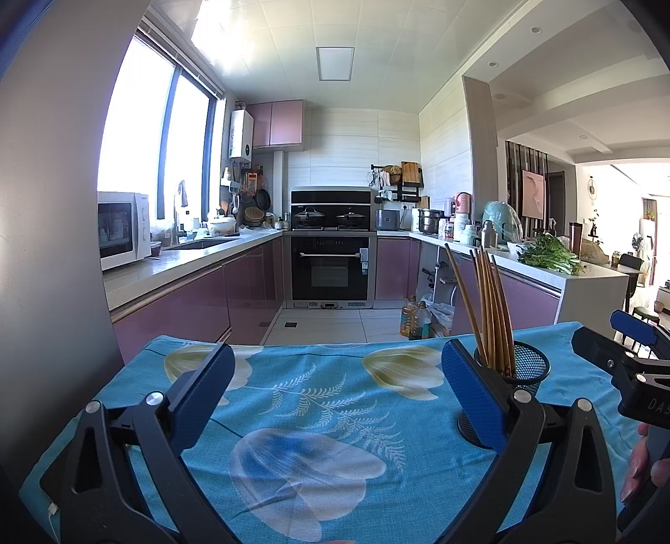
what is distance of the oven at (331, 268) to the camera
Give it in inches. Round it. about 99 inches
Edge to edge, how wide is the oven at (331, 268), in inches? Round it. about 33 inches
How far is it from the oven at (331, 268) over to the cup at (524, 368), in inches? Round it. about 91 inches
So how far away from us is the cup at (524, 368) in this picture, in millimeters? about 222 millimeters
